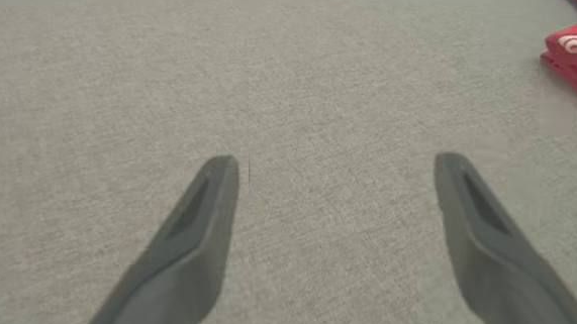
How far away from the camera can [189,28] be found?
27.6cm

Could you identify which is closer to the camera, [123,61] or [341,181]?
[341,181]

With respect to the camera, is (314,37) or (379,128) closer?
(379,128)

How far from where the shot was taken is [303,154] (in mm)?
210

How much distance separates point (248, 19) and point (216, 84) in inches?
2.80

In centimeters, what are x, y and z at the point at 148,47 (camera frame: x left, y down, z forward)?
(7.1, -5.8, 25.7)

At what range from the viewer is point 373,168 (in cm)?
20.9

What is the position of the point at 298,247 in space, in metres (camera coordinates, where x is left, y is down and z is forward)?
(-0.004, 0.029, 0.178)

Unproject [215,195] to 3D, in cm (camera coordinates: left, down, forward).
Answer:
(1.3, 0.6, 9.4)

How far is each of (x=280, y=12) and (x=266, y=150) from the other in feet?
0.42

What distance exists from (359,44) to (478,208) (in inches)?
8.17

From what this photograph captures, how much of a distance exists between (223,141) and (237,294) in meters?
0.07

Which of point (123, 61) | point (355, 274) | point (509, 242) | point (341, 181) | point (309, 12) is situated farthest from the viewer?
point (309, 12)

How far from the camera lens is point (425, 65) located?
0.27 meters

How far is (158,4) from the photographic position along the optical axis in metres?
0.30

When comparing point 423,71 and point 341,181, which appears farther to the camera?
point 423,71

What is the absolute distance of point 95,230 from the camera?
17.6cm

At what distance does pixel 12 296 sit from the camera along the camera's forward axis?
0.16 m

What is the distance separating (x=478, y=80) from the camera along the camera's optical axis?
0.27 metres

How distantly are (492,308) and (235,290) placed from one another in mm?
103

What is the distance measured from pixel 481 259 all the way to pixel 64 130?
17.8 centimetres

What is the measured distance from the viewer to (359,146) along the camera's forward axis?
21.7 centimetres

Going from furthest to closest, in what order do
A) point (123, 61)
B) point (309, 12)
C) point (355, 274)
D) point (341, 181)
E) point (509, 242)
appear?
point (309, 12) > point (123, 61) > point (341, 181) > point (355, 274) > point (509, 242)
